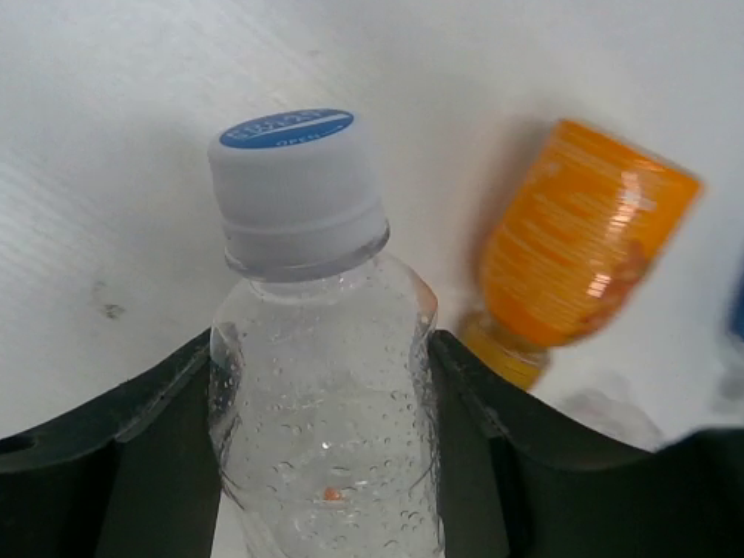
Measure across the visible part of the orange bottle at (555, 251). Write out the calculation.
True span ≈ 5.7 cm
Edge pixels: (502, 221), (629, 294)
Span in the image = √((629 − 502)² + (294 − 221)²) = 146 px
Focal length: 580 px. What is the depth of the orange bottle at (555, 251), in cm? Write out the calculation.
Distance = focal length × true span / span in the image = 580 × 5.7 / 146 = 22.6 cm
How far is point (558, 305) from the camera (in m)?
0.226
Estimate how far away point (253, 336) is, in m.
0.142
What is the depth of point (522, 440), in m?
0.076
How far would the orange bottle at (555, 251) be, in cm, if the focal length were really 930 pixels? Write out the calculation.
Distance = focal length × true span / span in the image = 930 × 5.7 / 146 = 36.3 cm
